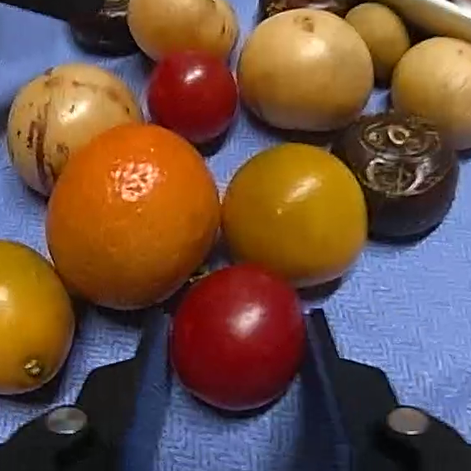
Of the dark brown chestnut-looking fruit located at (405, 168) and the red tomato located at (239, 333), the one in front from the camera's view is the red tomato.
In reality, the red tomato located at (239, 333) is three centimetres wide.
